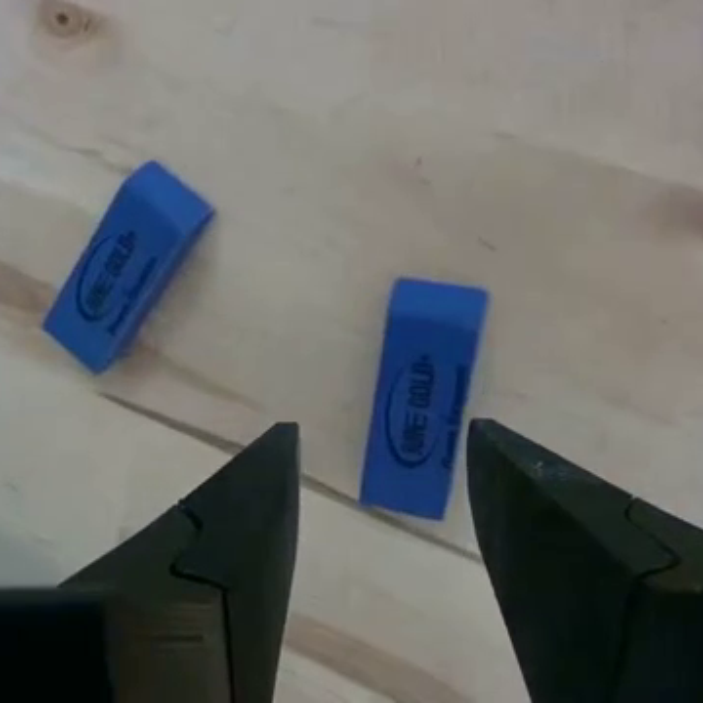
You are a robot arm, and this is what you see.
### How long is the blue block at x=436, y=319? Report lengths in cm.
5

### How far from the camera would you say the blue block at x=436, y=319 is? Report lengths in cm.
13

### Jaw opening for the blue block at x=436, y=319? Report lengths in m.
0.02

